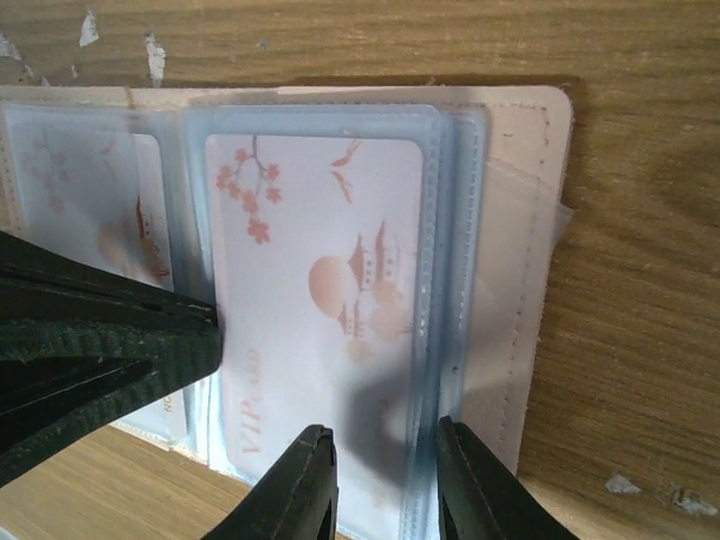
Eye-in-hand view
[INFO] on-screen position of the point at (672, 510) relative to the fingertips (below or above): below
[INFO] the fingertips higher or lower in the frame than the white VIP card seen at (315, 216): lower
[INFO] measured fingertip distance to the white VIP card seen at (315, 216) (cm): 5
